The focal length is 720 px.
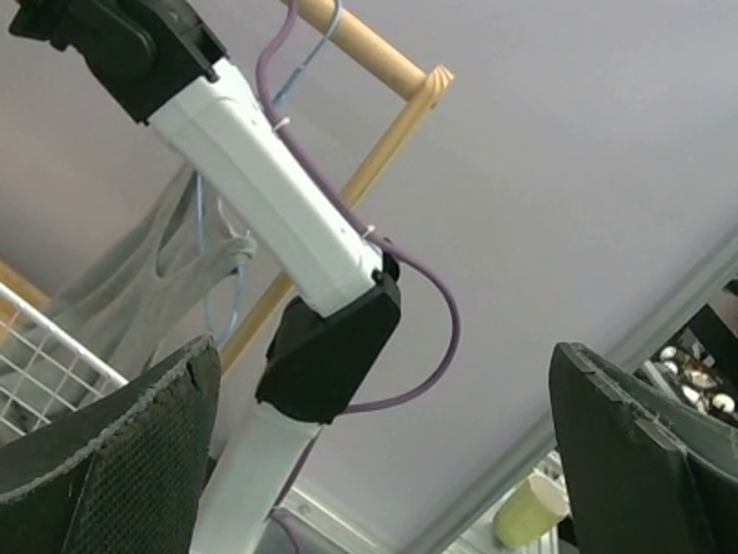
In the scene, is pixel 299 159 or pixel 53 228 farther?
pixel 53 228

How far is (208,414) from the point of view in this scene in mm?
139

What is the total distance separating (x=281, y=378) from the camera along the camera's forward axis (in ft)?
1.631

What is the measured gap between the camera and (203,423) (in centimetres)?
13.3

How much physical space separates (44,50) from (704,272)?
807 millimetres

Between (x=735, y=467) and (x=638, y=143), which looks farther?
(x=638, y=143)

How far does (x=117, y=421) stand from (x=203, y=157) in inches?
14.23

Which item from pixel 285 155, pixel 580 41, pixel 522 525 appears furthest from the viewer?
pixel 522 525

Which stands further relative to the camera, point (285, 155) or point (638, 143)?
point (638, 143)

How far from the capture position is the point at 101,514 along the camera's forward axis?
0.087m

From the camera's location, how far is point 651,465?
9.0 centimetres

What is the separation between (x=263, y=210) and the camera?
0.454m

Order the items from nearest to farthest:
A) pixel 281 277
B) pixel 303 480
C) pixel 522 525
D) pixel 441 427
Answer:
pixel 281 277 < pixel 441 427 < pixel 303 480 < pixel 522 525

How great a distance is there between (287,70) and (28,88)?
32.6 centimetres

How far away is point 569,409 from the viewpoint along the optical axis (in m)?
0.131

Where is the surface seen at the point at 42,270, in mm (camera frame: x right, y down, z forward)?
(-429, -9, 963)

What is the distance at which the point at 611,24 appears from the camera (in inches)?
28.60

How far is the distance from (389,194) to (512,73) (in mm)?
194

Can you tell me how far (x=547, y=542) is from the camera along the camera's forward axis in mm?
1285

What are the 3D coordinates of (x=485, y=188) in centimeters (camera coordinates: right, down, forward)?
(13.3, -10.1, 80.9)

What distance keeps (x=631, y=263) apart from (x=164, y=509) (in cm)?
77.1

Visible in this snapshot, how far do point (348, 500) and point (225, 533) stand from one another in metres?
0.454

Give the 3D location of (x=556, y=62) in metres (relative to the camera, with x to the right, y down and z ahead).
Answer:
(0.201, -0.229, 0.750)
